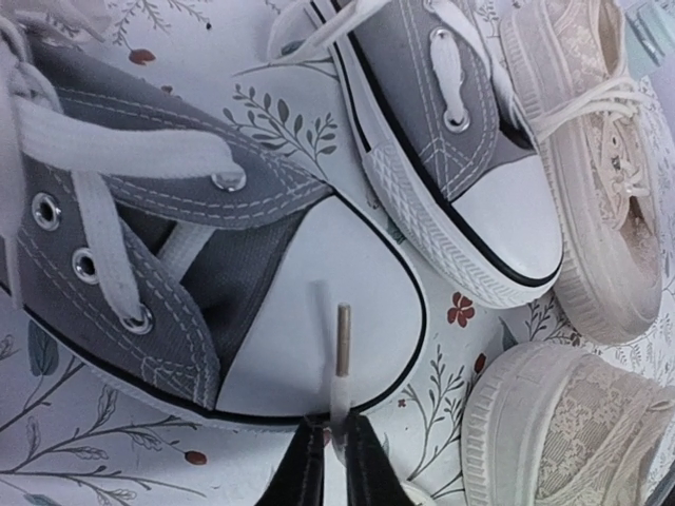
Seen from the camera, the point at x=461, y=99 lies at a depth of 4.5 in.
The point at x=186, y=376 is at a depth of 3.0 in.
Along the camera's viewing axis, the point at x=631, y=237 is 6.2 in out.
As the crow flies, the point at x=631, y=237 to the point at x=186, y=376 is 8.8 in.
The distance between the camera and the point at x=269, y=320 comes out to 3.3 in.
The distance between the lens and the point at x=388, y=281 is 4.0 in.
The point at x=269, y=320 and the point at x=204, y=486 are 3.2 in apart.
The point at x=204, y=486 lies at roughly 4.2 in from the camera.
